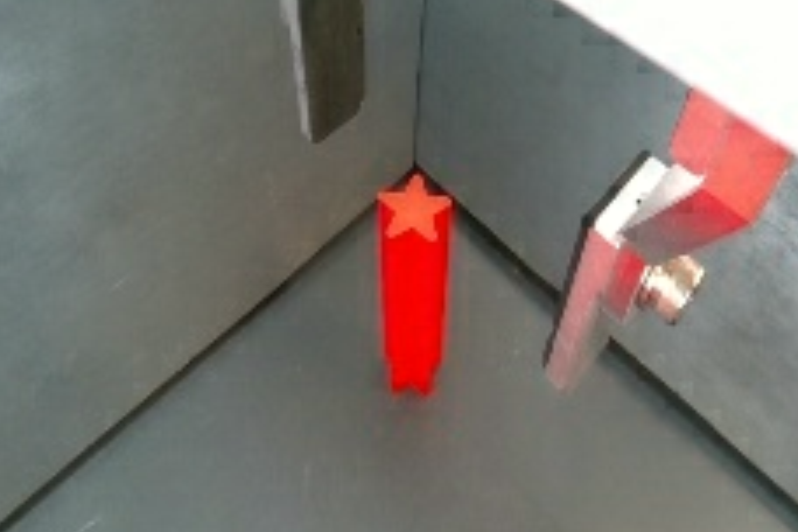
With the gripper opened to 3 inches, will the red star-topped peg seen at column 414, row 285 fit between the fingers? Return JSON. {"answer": true}
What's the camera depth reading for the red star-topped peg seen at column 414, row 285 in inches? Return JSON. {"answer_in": 10.7}
